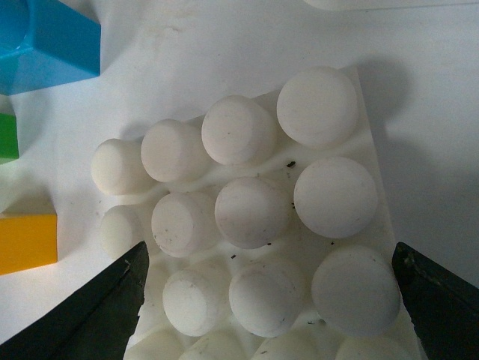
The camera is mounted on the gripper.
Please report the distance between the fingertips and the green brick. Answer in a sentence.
Distance is 0.211 m.

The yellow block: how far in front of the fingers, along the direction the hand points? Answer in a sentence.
I'd say 0.065 m.

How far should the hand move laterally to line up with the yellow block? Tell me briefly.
0.139 m to the left, more or less.

